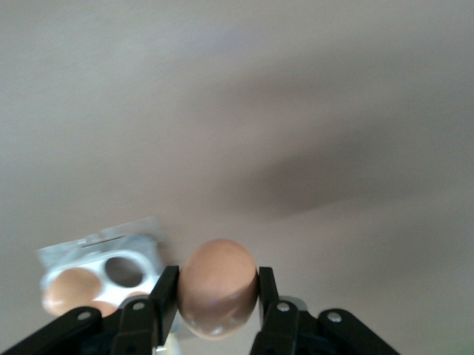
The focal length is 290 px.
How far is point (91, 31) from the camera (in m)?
0.220
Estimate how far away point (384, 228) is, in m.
0.290
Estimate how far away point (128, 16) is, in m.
0.216
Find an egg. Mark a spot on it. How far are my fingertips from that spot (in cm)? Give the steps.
Where the fingertips would meet: pixel (219, 282), depth: about 16.4 cm
Egg: pixel (218, 280), depth: about 14.0 cm
Ahead = object depth - fingertip depth = 14.0 - 16.4 = -2.4 cm
Right of the fingertips: about 0.1 cm
Down from the fingertips: about -1.0 cm
Straight-line distance = sqrt(ahead^2 + right^2 + down^2) = sqrt((-2.4)^2 + 0.1^2 + (-1.0)^2) = 2.6 cm
